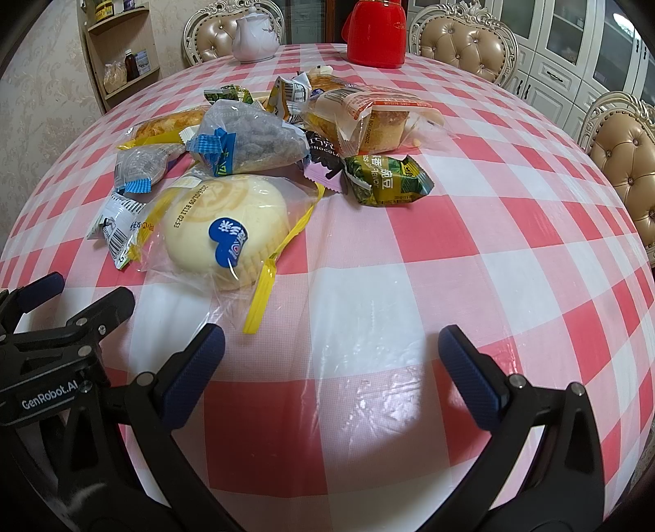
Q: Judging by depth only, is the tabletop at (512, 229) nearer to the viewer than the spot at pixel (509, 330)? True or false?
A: False
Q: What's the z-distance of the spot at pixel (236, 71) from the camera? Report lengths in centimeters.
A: Around 42.6 centimeters
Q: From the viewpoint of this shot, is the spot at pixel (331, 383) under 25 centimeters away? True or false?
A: True
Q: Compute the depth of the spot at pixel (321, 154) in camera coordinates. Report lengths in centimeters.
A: Around 16.0 centimeters
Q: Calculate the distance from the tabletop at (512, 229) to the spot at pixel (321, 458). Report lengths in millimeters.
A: Around 190 millimeters
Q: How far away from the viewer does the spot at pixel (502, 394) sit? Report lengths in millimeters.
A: Around 55 millimeters
